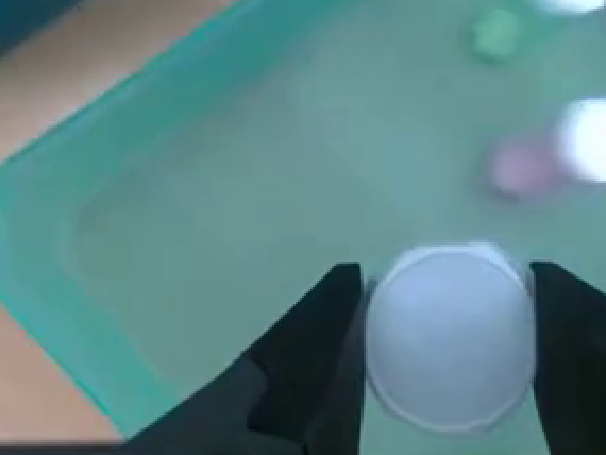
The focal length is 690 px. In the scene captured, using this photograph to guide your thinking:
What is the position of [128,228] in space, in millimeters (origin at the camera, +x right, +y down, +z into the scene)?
(-55, 0, 227)

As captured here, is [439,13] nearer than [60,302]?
No

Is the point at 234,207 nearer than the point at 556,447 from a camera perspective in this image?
No

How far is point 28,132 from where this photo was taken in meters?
0.225

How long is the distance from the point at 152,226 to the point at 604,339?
173 mm

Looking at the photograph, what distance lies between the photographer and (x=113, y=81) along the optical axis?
0.230 meters

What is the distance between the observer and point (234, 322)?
0.755 ft

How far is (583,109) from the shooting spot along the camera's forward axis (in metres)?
0.197

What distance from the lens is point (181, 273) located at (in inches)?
9.02

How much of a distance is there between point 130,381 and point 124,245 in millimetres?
42

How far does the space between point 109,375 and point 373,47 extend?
0.459ft

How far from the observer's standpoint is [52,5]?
0.698ft

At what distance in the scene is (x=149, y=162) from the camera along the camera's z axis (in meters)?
0.229

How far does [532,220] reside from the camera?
0.819 feet

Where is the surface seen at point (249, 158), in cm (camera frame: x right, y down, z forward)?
(-1.7, -2.4, 23.5)

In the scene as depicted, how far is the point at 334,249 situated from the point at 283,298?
2.4 cm

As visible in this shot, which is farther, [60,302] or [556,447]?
[60,302]

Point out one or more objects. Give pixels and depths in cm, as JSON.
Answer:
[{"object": "white cap", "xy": [445, 341], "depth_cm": 9.0}]
